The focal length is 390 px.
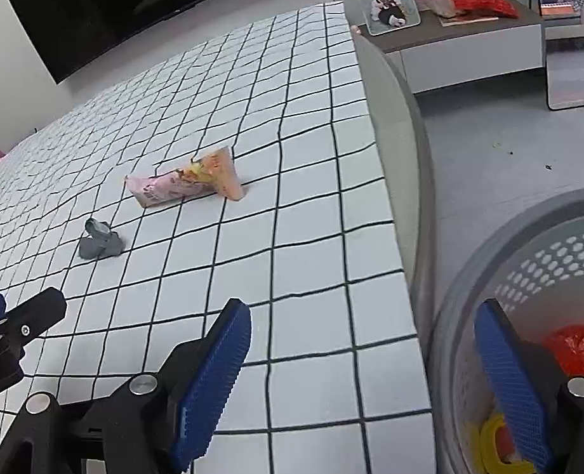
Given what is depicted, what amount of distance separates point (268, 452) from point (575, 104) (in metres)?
1.652

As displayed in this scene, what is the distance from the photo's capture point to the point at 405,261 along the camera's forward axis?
0.214 m

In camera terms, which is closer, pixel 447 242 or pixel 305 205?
pixel 305 205

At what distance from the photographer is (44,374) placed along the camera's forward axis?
0.268m

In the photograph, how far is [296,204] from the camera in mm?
272

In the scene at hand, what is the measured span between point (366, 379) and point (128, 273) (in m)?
0.216

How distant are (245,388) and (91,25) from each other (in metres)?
1.650

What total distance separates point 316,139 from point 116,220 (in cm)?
21.3

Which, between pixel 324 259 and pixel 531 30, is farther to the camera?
pixel 531 30

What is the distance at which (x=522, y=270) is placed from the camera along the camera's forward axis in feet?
0.800

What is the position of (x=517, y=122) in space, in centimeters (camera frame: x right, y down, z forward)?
(83.9, -43.3, 124.9)

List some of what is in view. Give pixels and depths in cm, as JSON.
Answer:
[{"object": "low cabinet", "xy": [475, 43], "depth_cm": 109.9}]

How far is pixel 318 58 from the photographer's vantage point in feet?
1.392

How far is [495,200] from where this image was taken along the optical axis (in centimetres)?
108.0

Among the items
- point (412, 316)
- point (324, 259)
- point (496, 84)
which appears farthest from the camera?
point (496, 84)

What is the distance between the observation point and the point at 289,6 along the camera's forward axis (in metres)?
1.287

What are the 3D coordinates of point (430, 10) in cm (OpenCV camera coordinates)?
(48.6, -85.1, 121.1)

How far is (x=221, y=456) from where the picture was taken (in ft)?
0.580
